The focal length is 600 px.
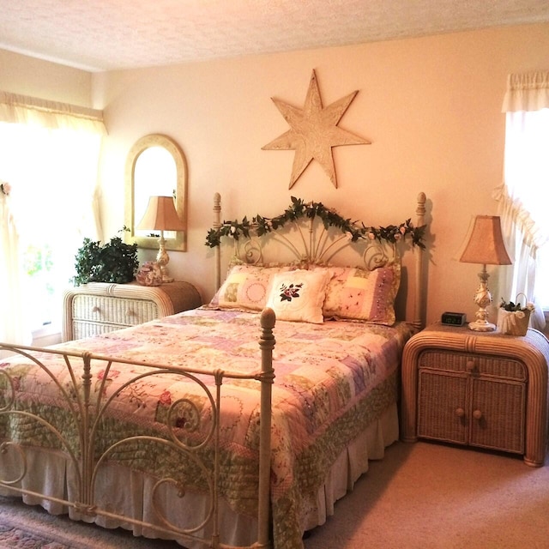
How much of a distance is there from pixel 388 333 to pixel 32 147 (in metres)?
2.84

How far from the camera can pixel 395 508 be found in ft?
8.62

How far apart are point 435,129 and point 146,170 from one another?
2275 millimetres

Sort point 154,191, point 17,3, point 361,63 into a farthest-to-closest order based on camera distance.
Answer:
1. point 154,191
2. point 361,63
3. point 17,3

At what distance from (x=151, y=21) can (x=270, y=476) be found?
2.71 m

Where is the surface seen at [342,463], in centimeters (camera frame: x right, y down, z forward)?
(30, 84, 267)

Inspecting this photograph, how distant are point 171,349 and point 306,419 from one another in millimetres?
857

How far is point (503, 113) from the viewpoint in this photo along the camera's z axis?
139 inches

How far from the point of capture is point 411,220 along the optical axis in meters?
3.81

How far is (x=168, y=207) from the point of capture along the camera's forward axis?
4.38 metres

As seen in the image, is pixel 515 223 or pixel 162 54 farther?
pixel 162 54

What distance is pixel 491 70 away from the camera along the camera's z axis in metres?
3.55

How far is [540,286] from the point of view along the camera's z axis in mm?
3508

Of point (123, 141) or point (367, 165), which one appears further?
point (123, 141)

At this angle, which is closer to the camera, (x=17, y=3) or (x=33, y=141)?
(x=17, y=3)

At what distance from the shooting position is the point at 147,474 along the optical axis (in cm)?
224

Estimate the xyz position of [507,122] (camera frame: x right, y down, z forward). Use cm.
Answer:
(137, -89, 351)

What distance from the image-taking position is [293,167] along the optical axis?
415cm

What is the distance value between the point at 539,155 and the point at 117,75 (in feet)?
10.6

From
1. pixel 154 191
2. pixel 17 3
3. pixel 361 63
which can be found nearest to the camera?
pixel 17 3

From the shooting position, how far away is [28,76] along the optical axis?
4336mm

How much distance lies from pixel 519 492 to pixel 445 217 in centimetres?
168

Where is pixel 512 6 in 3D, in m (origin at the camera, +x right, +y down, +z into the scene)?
(1.26, -1.42, 3.16)
